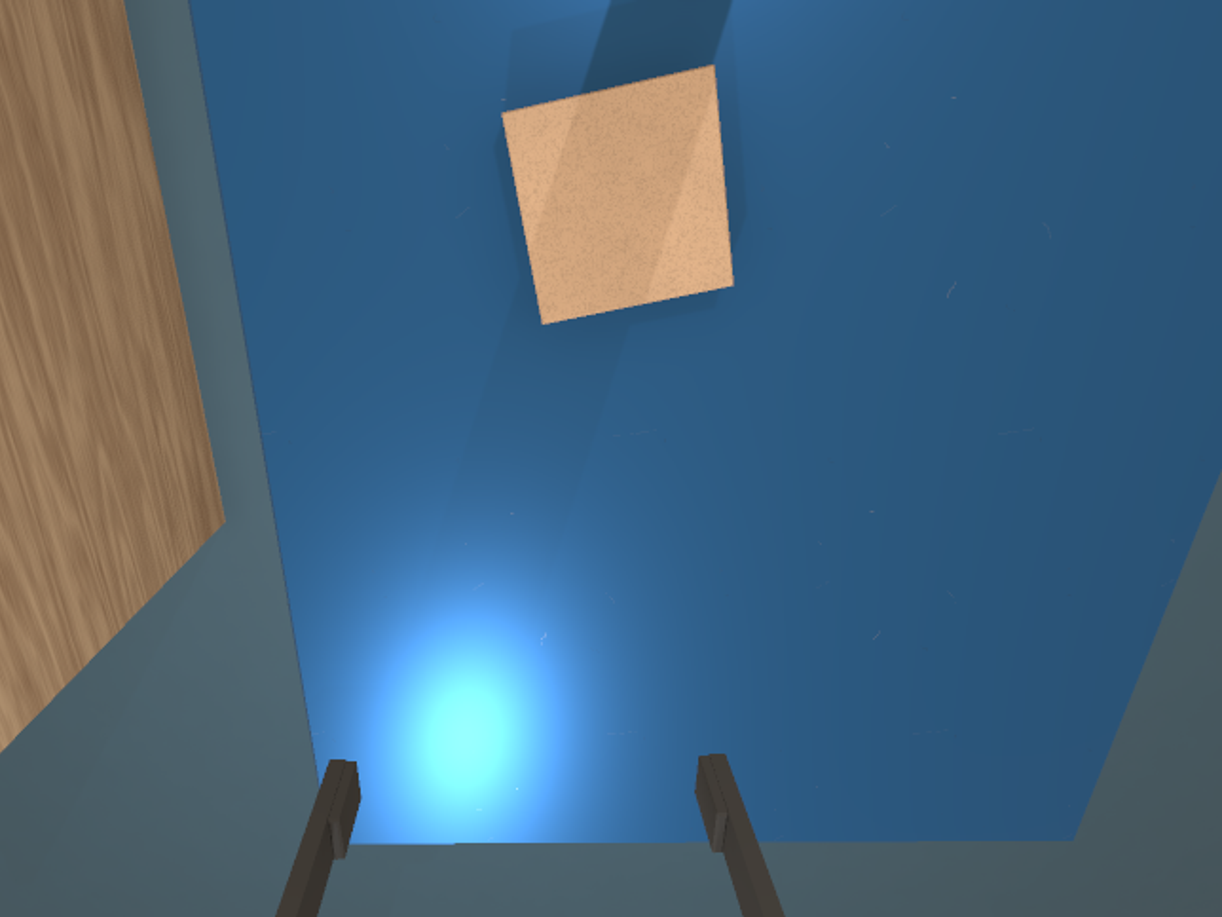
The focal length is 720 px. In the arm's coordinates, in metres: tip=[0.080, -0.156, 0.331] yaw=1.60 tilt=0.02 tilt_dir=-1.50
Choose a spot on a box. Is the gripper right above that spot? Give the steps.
Box: at (623, 194)
Where the gripper would land: (534, 434)
Error right in the picture ≈ 0.042 m
Error up in the picture ≈ 0.121 m
Picture right, in the arm's axes = (cos(yaw), sin(yaw)) = (cos(1.60), sin(1.60)) = (-0.029, 1.000)
Picture up, in the arm's axes = (-sin(yaw), cos(yaw)) = (-1.000, -0.029)
Move = error right × picture right + error up × picture up = 0.042 × (-0.029, 1.000) + 0.121 × (-1.000, -0.029) = (-0.122, 0.038) m
Goal = tip + move = (0.080, -0.156) + (-0.122, 0.038) = (-0.042, -0.118) m
Length of the move = √((-0.122)² + 0.038²) = 0.128 m
Lined up (within 0.02 m)? 0.128 ≥ 0.02, so no
